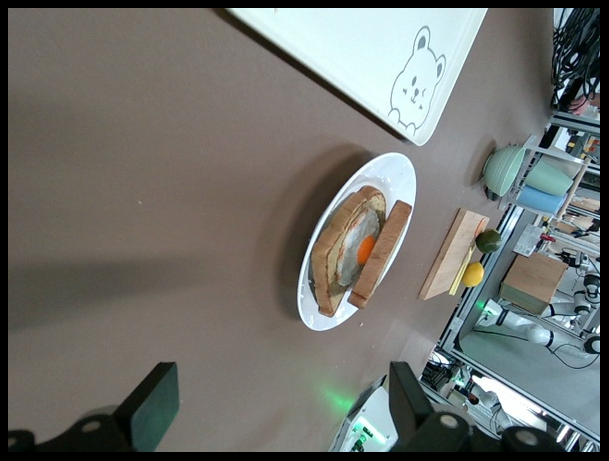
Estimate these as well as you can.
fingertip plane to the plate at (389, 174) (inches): 10.1
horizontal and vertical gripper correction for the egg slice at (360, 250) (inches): right by 2.7 and up by 0.9
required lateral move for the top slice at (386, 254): right
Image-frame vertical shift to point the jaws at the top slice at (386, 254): up
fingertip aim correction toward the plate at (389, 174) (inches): right by 4.1 and up by 4.3
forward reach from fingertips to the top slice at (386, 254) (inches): 7.6
